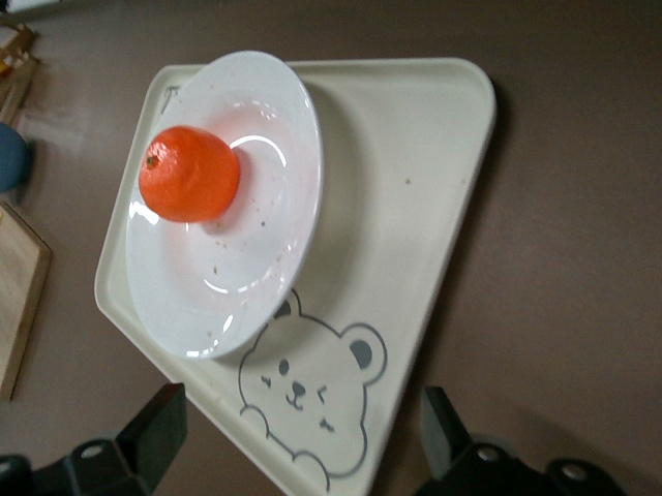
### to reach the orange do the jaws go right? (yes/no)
no

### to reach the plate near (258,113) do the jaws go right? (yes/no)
no

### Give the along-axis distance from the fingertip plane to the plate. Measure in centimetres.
16.0 cm

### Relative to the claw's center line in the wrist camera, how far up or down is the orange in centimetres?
9.9 cm up

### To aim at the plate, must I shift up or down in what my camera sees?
up

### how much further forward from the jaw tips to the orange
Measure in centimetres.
13.0 cm

